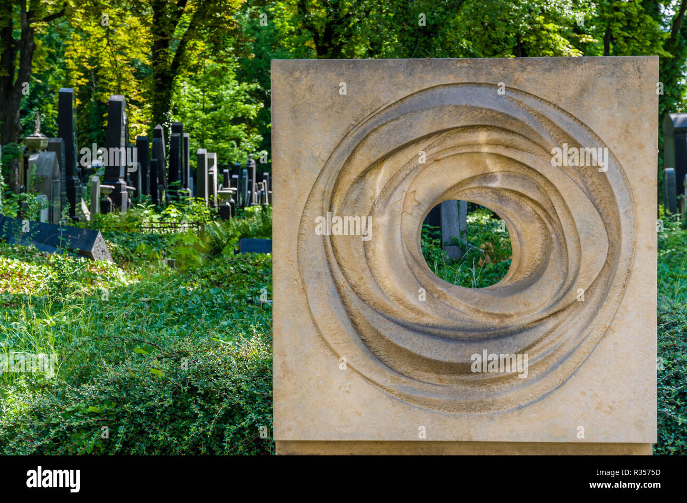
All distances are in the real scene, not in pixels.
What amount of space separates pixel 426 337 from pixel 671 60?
18221 millimetres

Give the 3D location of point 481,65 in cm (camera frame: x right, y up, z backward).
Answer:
(71, 96, -349)

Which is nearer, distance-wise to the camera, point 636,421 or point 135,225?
point 636,421

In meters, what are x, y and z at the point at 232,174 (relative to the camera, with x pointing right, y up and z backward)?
(-4.27, 2.96, -26.09)

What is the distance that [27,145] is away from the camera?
46.6 feet

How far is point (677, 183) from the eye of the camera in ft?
48.6

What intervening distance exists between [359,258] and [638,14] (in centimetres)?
1499

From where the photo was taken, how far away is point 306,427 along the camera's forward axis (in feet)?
11.8

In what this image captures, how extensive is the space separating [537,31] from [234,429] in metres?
10.9

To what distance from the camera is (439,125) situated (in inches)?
138

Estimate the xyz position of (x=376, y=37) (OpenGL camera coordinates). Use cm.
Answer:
(48, 315, -994)

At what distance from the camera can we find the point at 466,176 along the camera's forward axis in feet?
12.0

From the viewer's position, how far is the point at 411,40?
9938 millimetres

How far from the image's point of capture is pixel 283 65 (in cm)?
348

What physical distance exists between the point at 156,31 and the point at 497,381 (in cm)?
1597

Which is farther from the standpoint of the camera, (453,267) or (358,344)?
(453,267)

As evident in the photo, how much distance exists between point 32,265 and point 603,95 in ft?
23.0

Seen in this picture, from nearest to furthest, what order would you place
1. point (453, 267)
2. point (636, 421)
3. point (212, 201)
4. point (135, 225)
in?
point (636, 421) < point (453, 267) < point (135, 225) < point (212, 201)

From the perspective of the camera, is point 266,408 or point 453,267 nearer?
point 266,408

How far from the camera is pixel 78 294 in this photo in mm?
7473

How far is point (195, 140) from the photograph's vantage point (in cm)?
2845

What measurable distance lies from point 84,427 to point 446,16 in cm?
782

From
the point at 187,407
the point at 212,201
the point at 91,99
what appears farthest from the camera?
the point at 91,99
